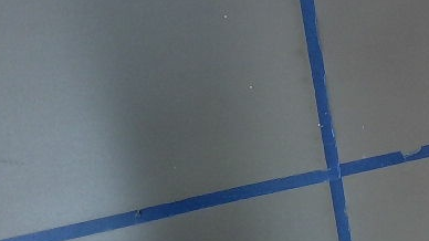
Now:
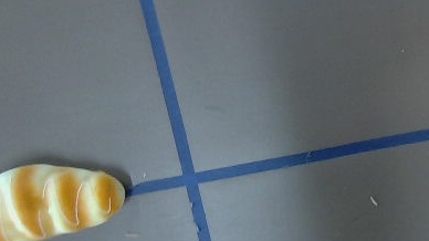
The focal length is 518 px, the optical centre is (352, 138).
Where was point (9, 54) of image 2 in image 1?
out of view
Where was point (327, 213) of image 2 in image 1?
out of view
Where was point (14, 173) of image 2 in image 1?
out of view
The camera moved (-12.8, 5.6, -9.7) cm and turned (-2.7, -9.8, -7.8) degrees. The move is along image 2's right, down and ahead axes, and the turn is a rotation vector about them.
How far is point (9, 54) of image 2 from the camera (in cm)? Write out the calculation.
Same point in image 1: out of view, so can't triangulate
Depth ≈ 44.8 cm
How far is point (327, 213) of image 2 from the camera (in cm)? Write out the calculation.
Same point in image 1: out of view, so can't triangulate
Depth ≈ 50.1 cm
